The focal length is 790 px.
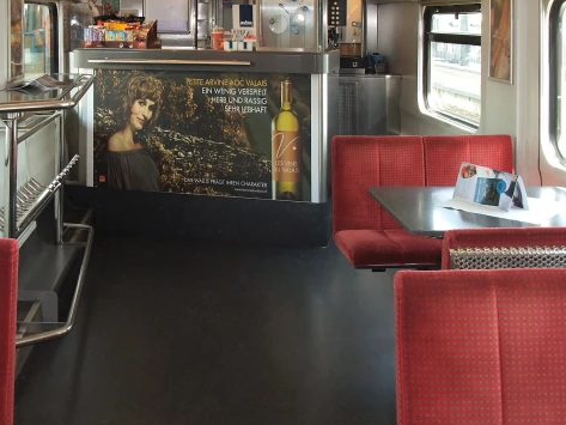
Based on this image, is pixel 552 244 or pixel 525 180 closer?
pixel 552 244

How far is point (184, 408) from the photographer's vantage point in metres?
3.16

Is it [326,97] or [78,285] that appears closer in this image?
[78,285]

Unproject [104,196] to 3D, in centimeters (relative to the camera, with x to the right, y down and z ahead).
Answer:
(-134, -12, 583)

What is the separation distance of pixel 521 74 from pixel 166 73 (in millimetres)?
2362

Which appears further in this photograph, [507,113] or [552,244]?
[507,113]

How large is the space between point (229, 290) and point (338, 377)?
132 cm

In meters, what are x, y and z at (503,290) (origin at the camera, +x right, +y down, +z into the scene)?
(0.49, 0.17, 1.82)

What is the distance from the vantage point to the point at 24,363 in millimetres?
3540

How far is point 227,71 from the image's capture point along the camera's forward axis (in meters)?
5.43

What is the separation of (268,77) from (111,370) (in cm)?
261

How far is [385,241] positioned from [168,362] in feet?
3.88

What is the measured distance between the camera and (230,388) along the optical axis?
132 inches

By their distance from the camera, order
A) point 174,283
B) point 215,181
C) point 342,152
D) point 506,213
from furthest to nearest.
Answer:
point 215,181
point 174,283
point 342,152
point 506,213

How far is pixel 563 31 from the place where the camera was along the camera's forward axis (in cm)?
461

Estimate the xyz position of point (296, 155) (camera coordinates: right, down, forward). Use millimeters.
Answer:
(89, -399, 5482)

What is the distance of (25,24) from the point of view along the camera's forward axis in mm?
5151

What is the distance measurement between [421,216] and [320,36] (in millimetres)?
3454

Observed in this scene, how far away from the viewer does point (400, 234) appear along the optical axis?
161 inches

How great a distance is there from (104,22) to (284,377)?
11.4 ft

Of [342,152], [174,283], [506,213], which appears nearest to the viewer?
[506,213]

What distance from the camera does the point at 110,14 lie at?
6437 millimetres

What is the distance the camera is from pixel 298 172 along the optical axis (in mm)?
5499
